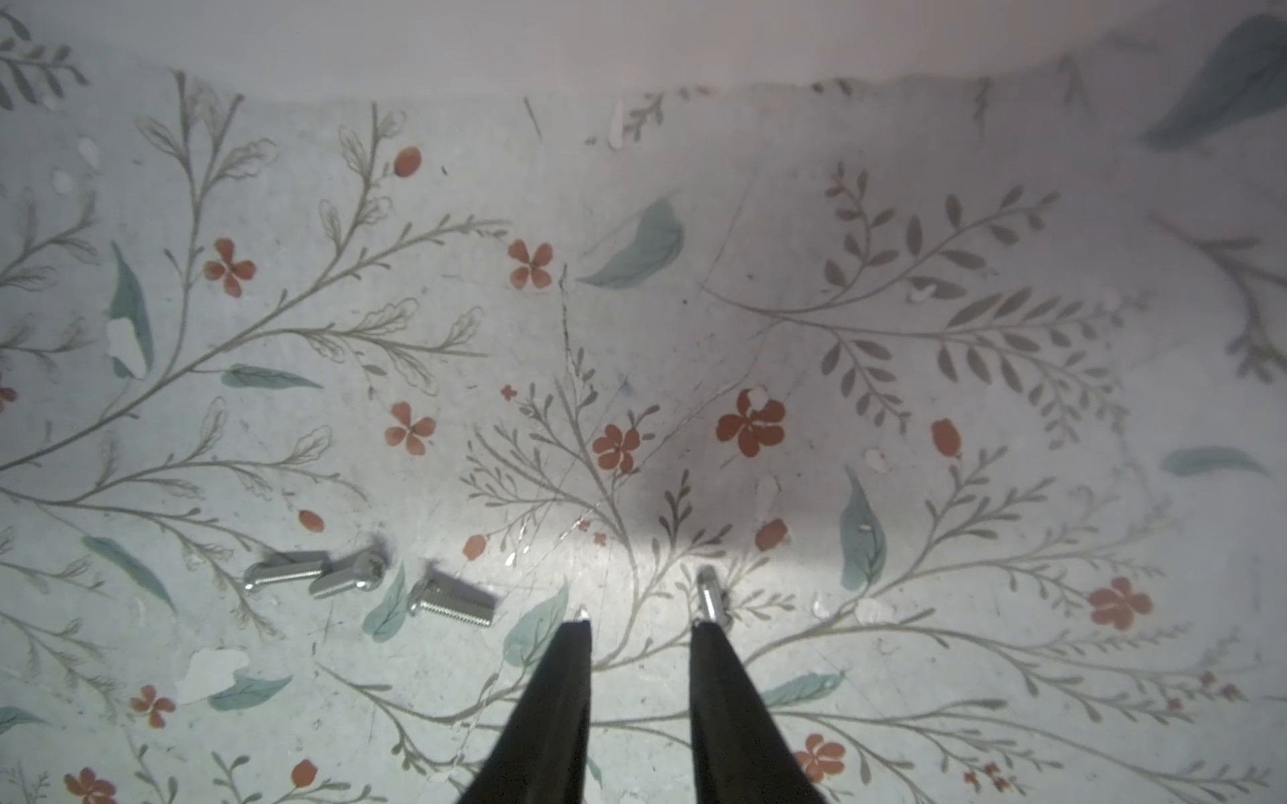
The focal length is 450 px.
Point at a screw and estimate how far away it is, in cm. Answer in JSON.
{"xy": [364, 573], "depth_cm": 12.8}
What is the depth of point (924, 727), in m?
0.129
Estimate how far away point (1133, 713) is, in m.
0.123
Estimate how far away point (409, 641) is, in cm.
13.9
